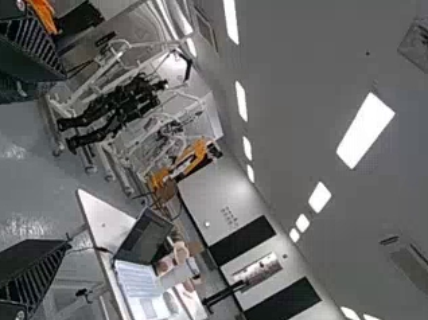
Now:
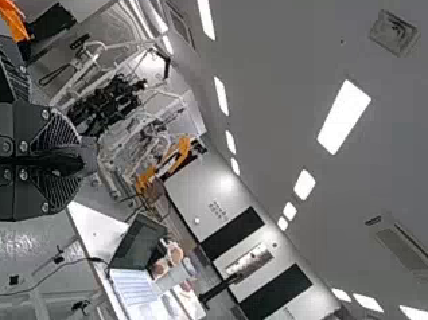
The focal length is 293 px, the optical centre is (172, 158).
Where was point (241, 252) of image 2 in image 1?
[250, 260]
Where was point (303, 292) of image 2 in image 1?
[311, 307]
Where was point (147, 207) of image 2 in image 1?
[158, 206]
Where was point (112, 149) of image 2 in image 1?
[128, 147]
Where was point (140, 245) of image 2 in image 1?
[147, 240]
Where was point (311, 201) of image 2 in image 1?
[325, 213]
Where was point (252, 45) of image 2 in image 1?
[276, 52]
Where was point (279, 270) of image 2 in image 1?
[287, 282]
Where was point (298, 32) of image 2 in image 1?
[323, 42]
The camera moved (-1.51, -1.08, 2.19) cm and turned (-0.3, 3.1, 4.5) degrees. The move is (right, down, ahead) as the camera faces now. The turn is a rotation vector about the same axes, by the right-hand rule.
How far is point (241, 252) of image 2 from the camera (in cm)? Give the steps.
Match in image 1: (250, 260)
Lens distortion: small
With the camera's turn undone = (250, 260) rotated by (0.3, -3.1, -4.5) degrees = (241, 251)
Disparity in y = 251 - 252 = -1 px, too small to triangulate
Estimated depth ~ 770.2 cm
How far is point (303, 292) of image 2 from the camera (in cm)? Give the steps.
Match in image 1: (311, 307)
Lens distortion: small
With the camera's turn undone = (311, 307) rotated by (0.3, -3.1, -4.5) degrees = (303, 291)
Disparity in y = 291 - 292 = -1 px, too small to triangulate
Estimated depth ~ 758.8 cm
